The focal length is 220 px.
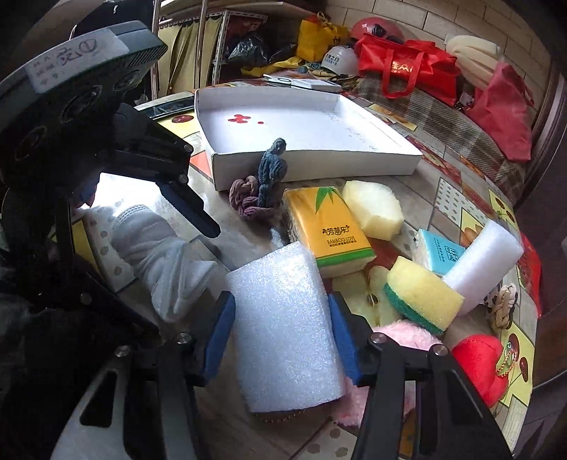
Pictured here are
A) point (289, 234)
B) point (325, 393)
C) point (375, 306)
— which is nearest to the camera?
point (325, 393)

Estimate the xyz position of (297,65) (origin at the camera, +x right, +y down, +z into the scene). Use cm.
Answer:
(6.9, -78.4, 82.1)

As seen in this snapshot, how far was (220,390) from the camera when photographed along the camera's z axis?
3.80 inches

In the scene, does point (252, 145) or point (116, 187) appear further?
point (252, 145)

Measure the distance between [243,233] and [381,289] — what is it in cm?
12.0

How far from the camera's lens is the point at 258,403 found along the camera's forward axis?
8.2 centimetres

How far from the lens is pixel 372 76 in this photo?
0.625 m

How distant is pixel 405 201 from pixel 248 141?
21.7 centimetres

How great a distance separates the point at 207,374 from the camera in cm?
6.1

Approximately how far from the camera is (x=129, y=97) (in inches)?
31.46

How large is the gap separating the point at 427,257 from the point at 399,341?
93 mm

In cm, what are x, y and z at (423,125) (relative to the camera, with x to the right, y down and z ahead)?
(50.1, -37.9, 60.2)

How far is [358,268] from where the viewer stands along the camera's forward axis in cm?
15.7

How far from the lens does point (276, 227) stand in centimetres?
18.5

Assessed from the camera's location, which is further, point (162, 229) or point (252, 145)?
point (252, 145)

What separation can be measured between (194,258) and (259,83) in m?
0.578

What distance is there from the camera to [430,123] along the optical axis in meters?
0.577

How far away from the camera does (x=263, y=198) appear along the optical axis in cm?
16.7

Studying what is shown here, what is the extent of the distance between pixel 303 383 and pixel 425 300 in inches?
3.18

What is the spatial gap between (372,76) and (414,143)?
433 mm

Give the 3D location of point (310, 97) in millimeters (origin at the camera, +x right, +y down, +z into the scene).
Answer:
(57, -279, 396)

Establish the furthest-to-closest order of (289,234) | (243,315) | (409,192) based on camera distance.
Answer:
(409,192) > (289,234) > (243,315)

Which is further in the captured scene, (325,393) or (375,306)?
(375,306)
